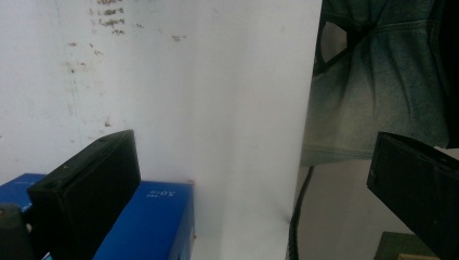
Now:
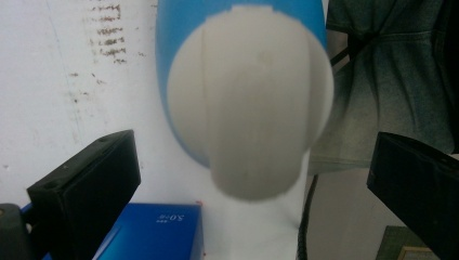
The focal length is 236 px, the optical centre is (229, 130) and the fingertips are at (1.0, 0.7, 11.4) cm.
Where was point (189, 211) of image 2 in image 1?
[181, 189]
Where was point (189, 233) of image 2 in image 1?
[178, 212]
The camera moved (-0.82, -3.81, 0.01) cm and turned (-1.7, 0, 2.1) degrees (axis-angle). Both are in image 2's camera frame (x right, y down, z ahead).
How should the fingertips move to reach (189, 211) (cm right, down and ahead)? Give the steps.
Match in image 1: (181, 189)
Lens distortion: small
With the camera's turn undone = (181, 189) rotated by (1.7, 0, -2.1) degrees = (183, 183)
Shift in y = 183 - 211 = -28 px
Pixels from centre = 183 - 130 = 53 px
Depth = (focal length × move down - pixels from centre × move ahead) / shift = (236 × (-3.81) - 53 × 0.01) / (-28) = (-899.16 - 0.53) / (-28) = -899.69 / (-28) = 32.1 cm
Right of the camera = (x - centre x) × depth / focal length = (189 - 229) × 32.1 / 236 = -5.4 cm
Down from the camera = (y - centre y) × depth / focal length = (211 - 130) × 32.1 / 236 = 11.0 cm
Offset = (right, down, depth) - fingertips = (-5.4, 11.0, 32.1) - (1.0, 0.7, 11.4) = (-6.4, 10.3, 20.7) cm
Between the fingers? no
